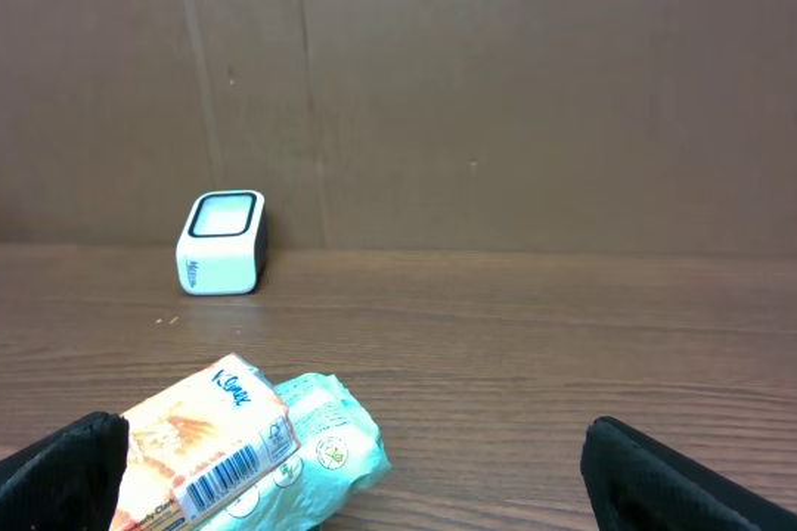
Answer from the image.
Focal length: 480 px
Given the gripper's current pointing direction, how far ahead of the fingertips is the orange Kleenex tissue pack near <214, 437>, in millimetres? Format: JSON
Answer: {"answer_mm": 62}
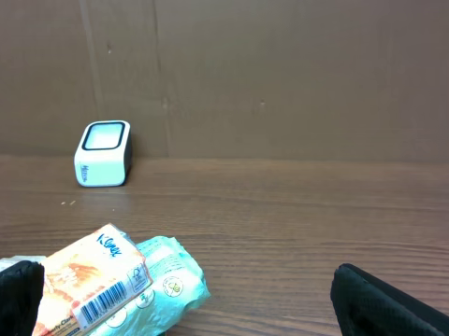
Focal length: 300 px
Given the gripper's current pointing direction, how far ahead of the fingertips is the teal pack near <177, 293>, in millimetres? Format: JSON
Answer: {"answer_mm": 66}
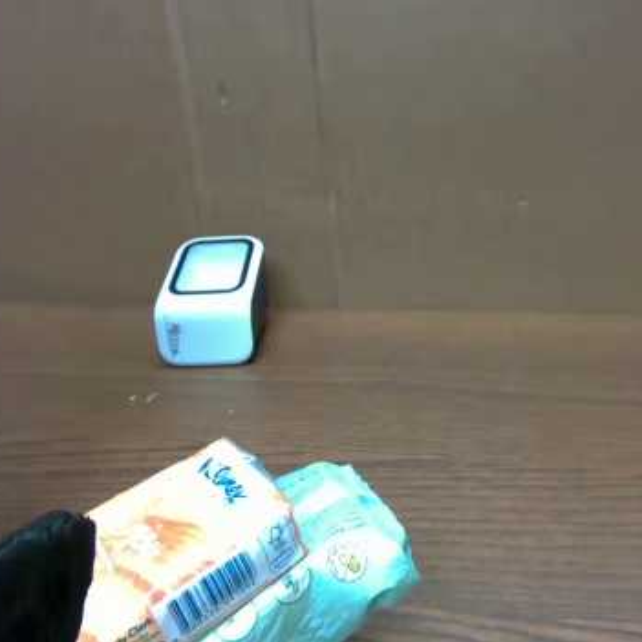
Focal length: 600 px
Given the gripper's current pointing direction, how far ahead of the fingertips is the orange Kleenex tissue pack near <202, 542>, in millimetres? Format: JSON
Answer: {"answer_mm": 62}
